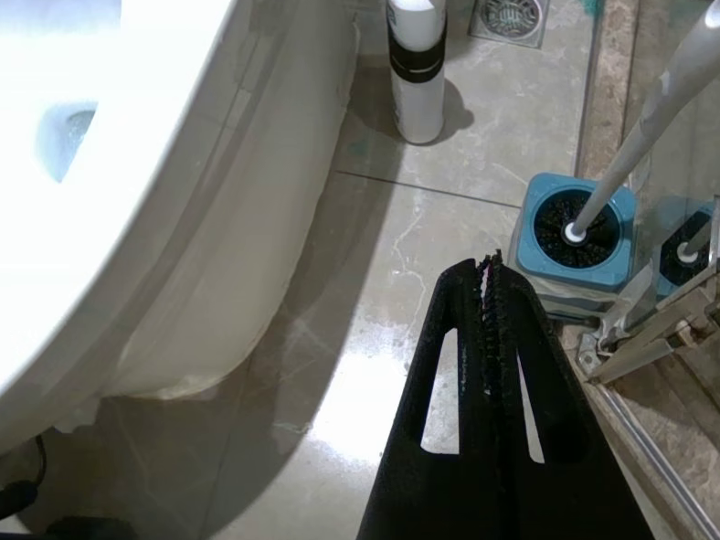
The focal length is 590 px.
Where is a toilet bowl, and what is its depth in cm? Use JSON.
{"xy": [73, 227], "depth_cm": 29.0}
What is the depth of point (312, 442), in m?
0.66
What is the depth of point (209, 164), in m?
0.35
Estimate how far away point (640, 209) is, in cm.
52.8
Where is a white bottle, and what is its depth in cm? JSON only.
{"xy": [418, 100], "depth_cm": 66.9}
